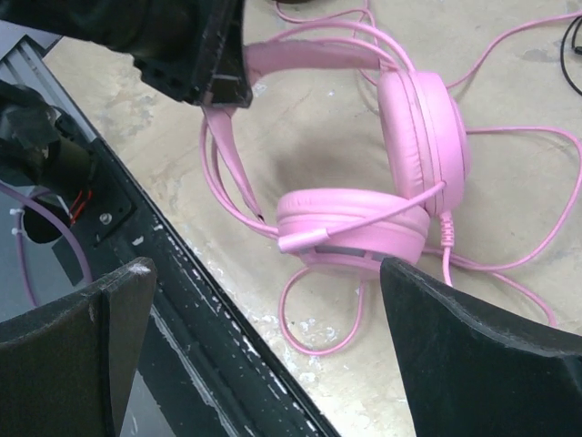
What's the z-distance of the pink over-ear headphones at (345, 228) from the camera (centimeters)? 23.6cm.
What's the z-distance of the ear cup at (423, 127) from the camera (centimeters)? 23.7cm.
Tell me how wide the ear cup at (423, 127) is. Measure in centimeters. 4.6cm.
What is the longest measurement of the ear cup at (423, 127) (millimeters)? 90mm.
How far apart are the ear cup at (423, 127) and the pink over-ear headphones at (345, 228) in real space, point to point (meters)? 0.077m.
